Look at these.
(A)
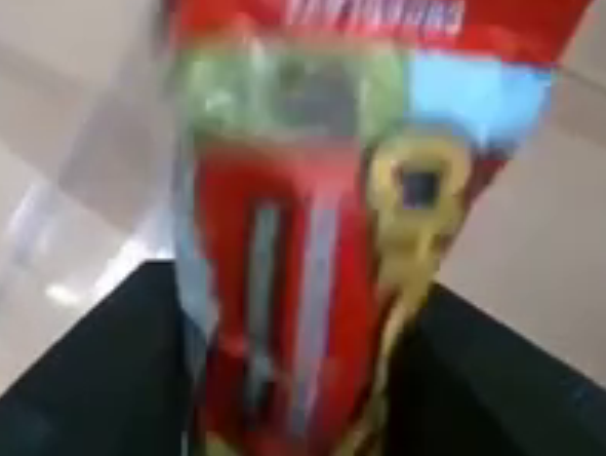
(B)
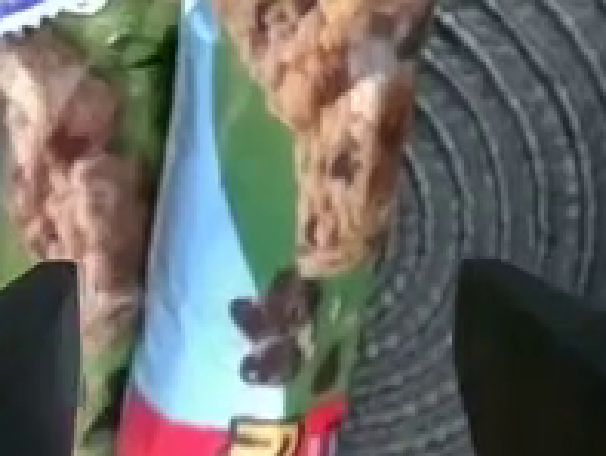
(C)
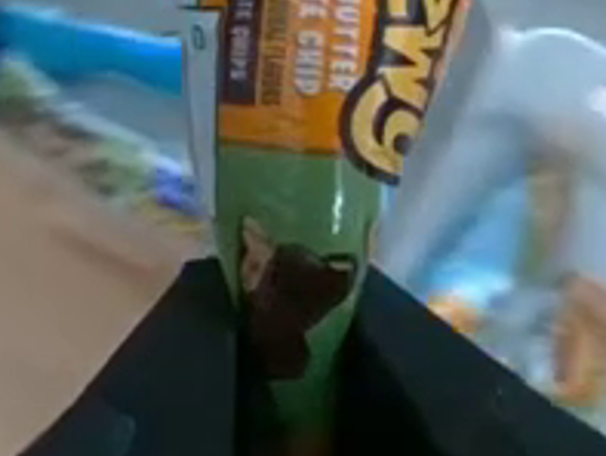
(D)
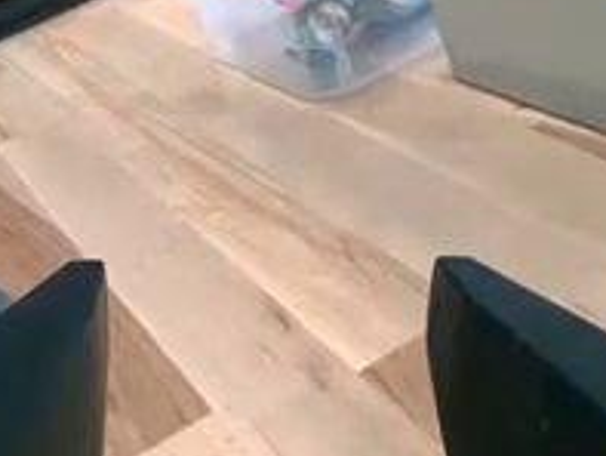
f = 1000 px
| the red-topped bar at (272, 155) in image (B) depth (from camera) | 11.3 centimetres |
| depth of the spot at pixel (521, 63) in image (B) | 13.5 centimetres |
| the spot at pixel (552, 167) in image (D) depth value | 39.8 centimetres |
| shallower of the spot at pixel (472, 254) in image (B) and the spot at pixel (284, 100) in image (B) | The spot at pixel (284, 100) in image (B) |
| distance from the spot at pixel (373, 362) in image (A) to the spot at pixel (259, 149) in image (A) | 2.0 centimetres |
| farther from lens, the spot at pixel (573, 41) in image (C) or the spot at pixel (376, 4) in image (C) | The spot at pixel (573, 41) in image (C) |
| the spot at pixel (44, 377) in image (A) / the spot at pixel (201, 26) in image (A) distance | 3.0 centimetres |
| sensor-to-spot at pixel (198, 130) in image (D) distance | 49.7 centimetres |
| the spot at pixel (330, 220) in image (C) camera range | 8.5 centimetres |
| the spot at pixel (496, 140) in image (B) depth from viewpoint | 13.9 centimetres |
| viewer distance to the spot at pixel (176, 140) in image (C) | 40.4 centimetres |
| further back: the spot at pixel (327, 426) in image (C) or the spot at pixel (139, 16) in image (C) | The spot at pixel (139, 16) in image (C) |
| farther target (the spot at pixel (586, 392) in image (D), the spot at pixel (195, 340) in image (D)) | The spot at pixel (195, 340) in image (D) |
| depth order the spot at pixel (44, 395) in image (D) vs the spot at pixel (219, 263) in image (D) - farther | The spot at pixel (219, 263) in image (D) |
